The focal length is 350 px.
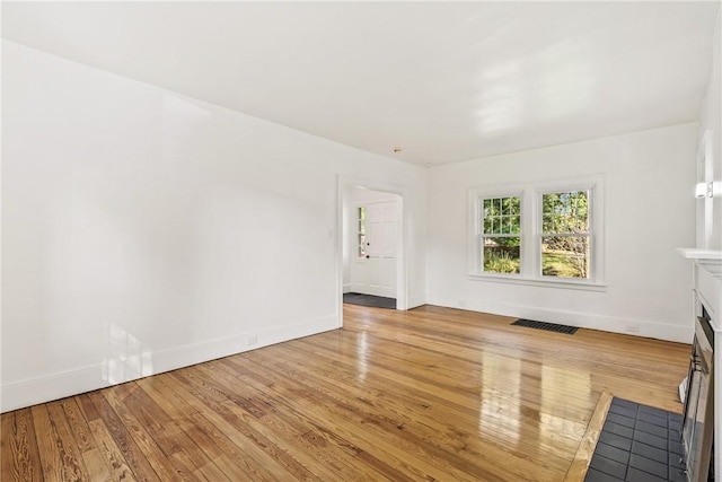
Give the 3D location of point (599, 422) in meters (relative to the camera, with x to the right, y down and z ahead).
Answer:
(1.63, 1.24, 2.39)

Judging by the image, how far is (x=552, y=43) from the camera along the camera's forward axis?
245cm

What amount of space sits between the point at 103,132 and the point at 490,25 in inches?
122

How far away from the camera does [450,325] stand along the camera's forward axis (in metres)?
4.98

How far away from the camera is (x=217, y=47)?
2.54m

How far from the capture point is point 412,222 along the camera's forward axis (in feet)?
20.5

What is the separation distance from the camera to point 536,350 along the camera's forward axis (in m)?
3.91

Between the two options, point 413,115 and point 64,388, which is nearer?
point 64,388

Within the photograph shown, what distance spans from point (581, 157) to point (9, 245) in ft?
20.2

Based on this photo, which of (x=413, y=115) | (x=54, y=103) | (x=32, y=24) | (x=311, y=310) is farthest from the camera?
(x=311, y=310)

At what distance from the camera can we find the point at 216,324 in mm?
3615

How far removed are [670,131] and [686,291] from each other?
6.31 ft

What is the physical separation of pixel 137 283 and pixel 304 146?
2441 millimetres

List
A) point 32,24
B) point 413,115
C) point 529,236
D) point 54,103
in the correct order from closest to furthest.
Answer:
point 32,24 → point 54,103 → point 413,115 → point 529,236

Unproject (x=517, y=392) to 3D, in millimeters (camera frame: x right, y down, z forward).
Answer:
(1273, 1232, 2842)

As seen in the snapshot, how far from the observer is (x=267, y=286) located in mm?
4066

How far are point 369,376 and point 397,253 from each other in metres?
3.24

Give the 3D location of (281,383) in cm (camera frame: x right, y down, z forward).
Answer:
(-69, 123, 301)

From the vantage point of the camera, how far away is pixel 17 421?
235 cm

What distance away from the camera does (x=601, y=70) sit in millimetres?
2832

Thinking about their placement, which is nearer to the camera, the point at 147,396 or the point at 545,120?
the point at 147,396

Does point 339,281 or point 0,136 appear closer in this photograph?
point 0,136

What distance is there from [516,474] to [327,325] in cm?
315
